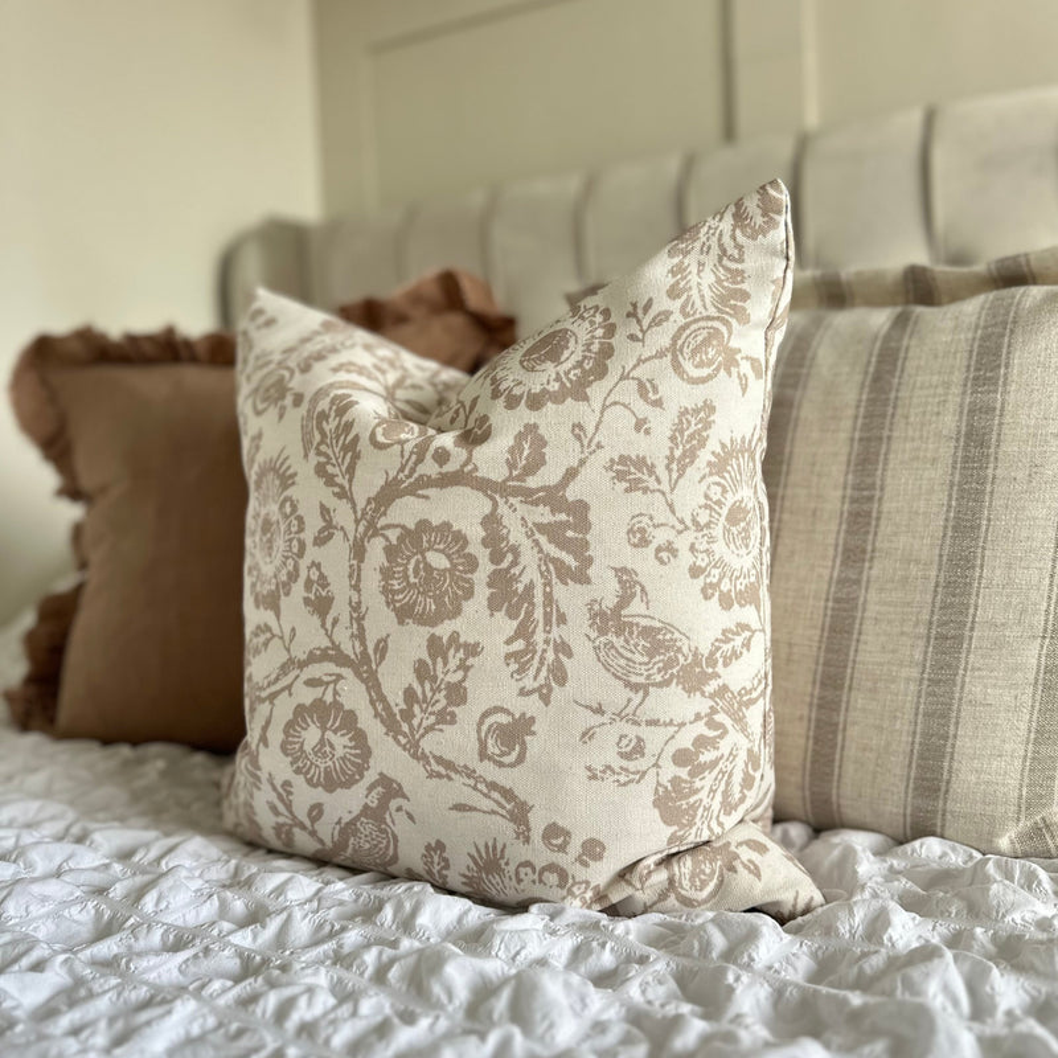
Tell me whether the terracotta pillow behind cushion @ (139,536) is closer to the camera than the square cream cushion @ (527,594). (yes/no)
No.
How far away from the viewer does the surface at (803,5) sit, in m? Round it.
2.1 meters.
depth check: the surface at (831,233) vs the surface at (1036,605), which is farther
The surface at (831,233).
